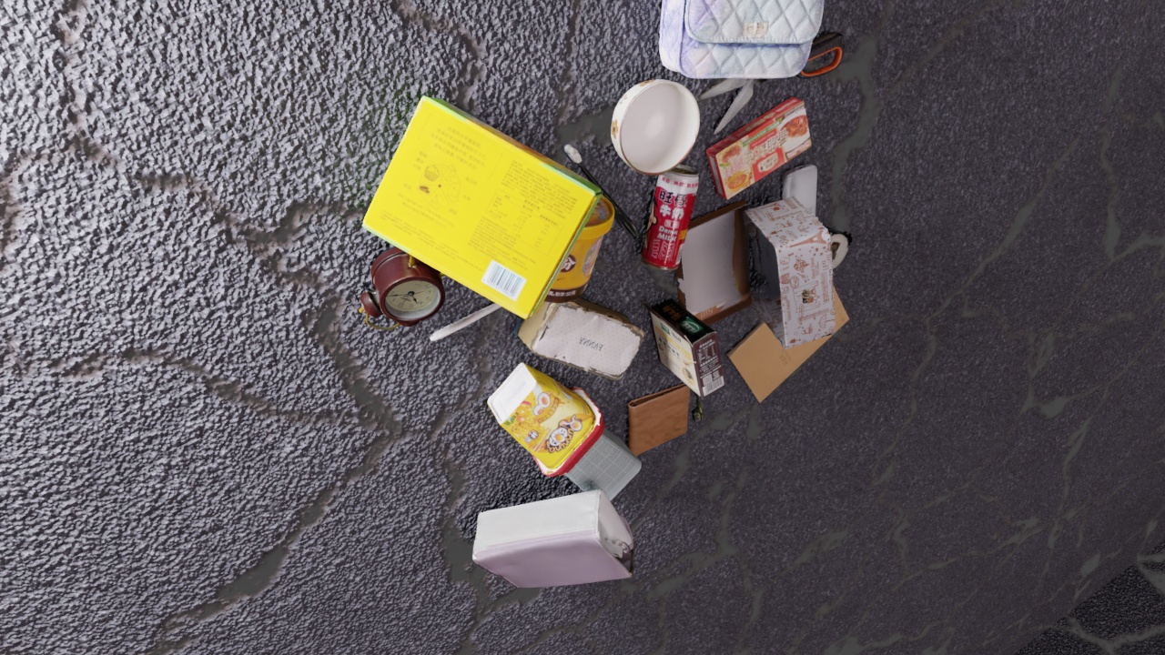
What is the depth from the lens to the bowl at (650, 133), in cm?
101.7
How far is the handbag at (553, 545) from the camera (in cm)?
121.6
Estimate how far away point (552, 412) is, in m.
1.078
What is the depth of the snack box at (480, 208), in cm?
89.9
